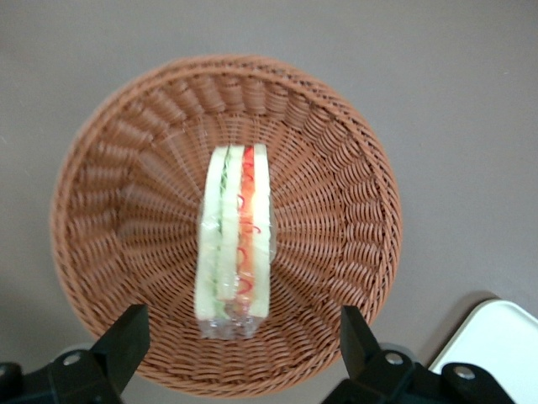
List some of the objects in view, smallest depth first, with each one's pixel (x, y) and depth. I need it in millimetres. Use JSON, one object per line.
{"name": "wrapped sandwich", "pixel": [235, 251], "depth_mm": 221}
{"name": "brown wicker basket", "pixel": [128, 196], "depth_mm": 305}
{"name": "white plastic tray", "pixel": [500, 337], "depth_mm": 355}

